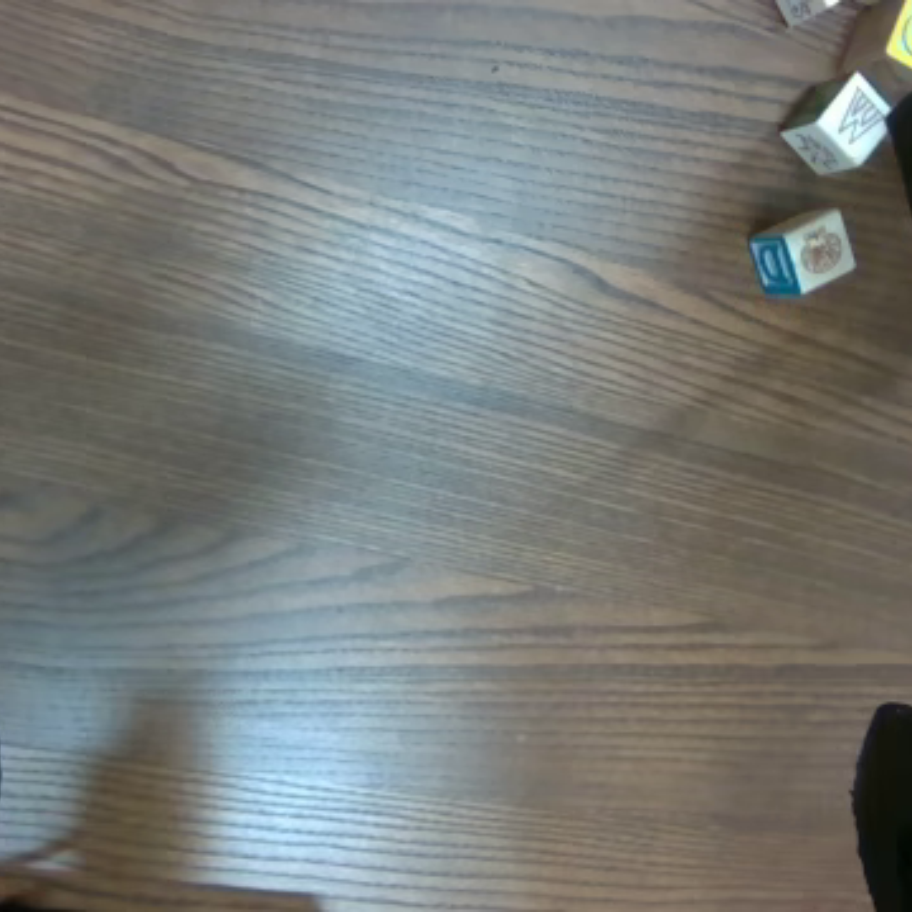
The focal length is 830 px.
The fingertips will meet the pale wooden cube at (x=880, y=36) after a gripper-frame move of 21.1 cm right, 8.1 cm up and 34.7 cm forward.
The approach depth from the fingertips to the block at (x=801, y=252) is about 30.7 cm.
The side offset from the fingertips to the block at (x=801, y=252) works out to 17.7 cm right.
